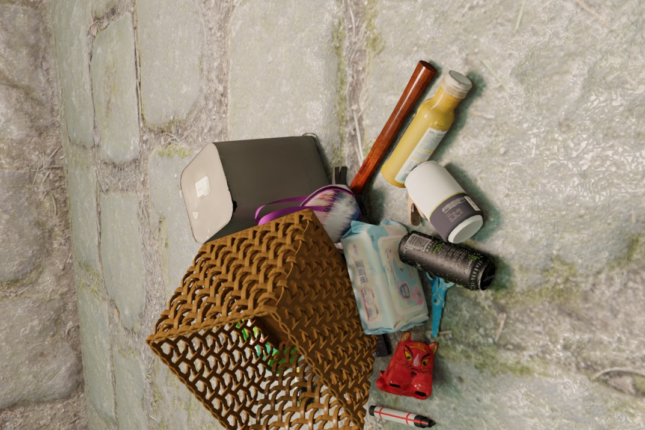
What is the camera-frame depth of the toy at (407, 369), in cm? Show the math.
Edge pixels: (409, 331), (388, 392)
True size across the view: about 10.5 cm
Size in the image = sqrt((409 - 388)^2 + (392 - 331)^2) = 65 px
Focal length: about 550 px
Depth = focal length * true size / size in the image = 550 * 10.5 / 65 = 88.8 cm
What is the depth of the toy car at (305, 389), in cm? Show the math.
Edge pixels: (308, 366), (299, 405)
True size across the view: about 8.3 cm
Size in the image = sqrt((308 - 299)^2 + (405 - 366)^2) = 40 px
Depth = focal length * true size / size in the image = 550 * 8.3 / 40 = 114.1 cm
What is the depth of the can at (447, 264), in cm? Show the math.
Edge pixels: (400, 243), (494, 278)
True size across the view: about 14.5 cm
Size in the image = sqrt((494 - 400)^2 + (278 - 243)^2) = 100 px
Depth = focal length * true size / size in the image = 550 * 14.5 / 100 = 79.8 cm
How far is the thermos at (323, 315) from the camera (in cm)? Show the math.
Edge pixels: (305, 247), (340, 385)
True size across the view: about 26.4 cm
Size in the image = sqrt((340 - 305)^2 + (385 - 247)^2) = 142 px
Depth = focal length * true size / size in the image = 550 * 26.4 / 142 = 102.3 cm
